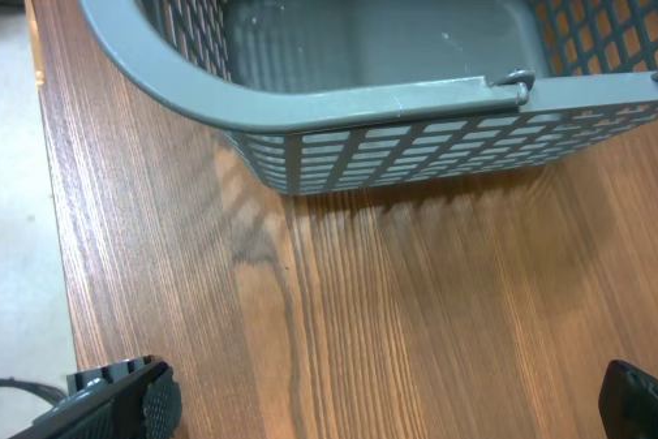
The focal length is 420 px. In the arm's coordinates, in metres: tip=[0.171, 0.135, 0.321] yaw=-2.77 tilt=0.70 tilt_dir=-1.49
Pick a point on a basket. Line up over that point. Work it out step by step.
Basket: pixel (365, 93)
Going straight down, the gripper lands at: (307, 338)
Gap right in the picture: about 0.004 m
Gap up in the picture: about 0.107 m
Picture right, in the arm's axes = (cos(yaw), sin(yaw)) = (cos(-2.77), sin(-2.77)) = (-0.932, -0.363)
Picture up, in the arm's axes = (-sin(yaw), cos(yaw)) = (0.363, -0.932)
Move = gap right * picture right + gap up * picture up = 0.004 * (-0.932, -0.363) + 0.107 * (0.363, -0.932) = (0.035, -0.101) m
New position = tip + move = (0.171, 0.135) + (0.035, -0.101) = (0.206, 0.034) m
Distance to move = sqrt(0.035^2 + (-0.101)^2) = 0.107 m
Lined up before moving (within 0.02 m)? 0.107 >= 0.02, so no
